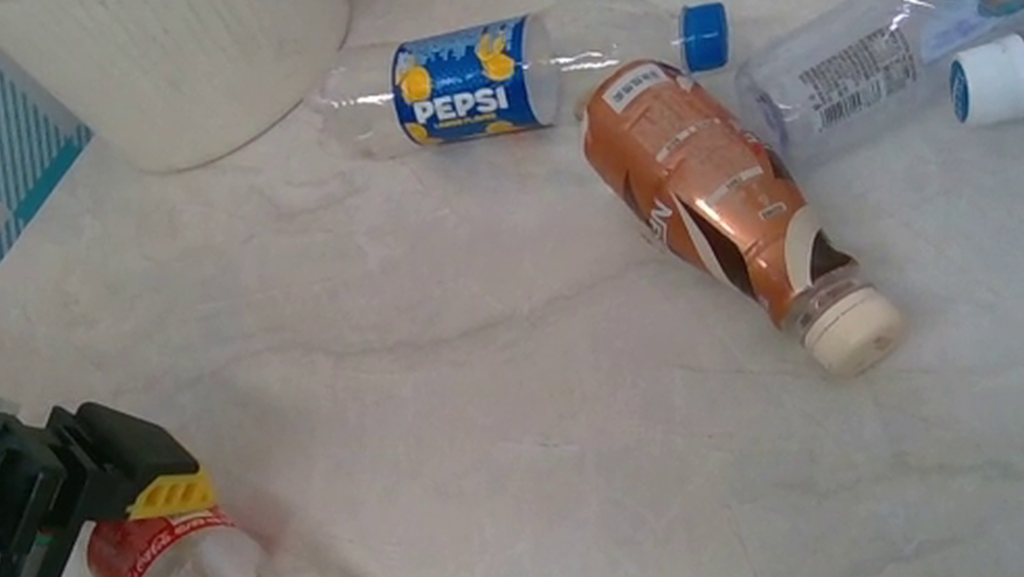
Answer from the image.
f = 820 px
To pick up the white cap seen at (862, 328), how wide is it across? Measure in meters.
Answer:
0.031 m
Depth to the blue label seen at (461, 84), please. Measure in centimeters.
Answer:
43.2 cm
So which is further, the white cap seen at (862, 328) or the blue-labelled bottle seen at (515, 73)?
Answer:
the blue-labelled bottle
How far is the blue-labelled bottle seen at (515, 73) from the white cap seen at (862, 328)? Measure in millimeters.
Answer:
219 mm
